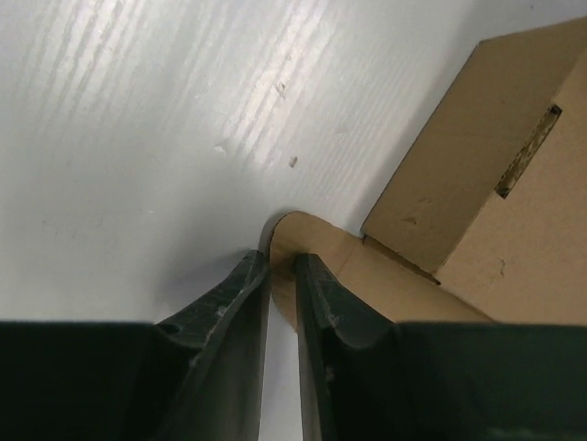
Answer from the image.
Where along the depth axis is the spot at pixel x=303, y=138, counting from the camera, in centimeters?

14.9 cm

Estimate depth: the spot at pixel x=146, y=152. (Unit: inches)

5.4 in

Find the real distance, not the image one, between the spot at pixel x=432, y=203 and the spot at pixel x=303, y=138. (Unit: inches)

2.1 in

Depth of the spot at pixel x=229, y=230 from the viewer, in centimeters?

15.3 cm

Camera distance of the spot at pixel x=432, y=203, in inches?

5.2 in

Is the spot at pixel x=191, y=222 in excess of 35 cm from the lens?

no

